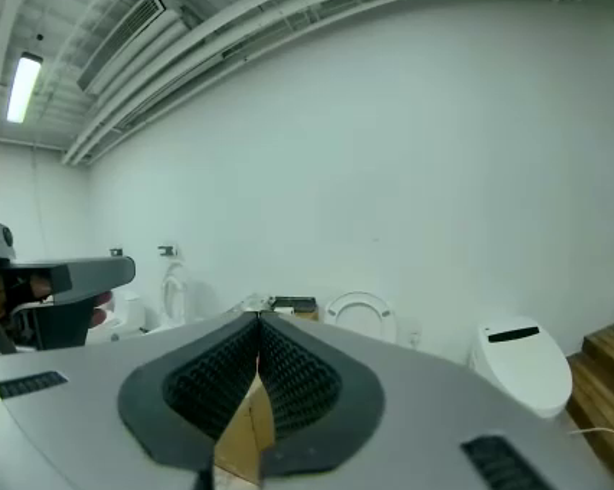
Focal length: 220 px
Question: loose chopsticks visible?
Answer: Nope

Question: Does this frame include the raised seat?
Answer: Yep

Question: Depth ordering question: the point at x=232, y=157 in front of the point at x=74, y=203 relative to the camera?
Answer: Yep

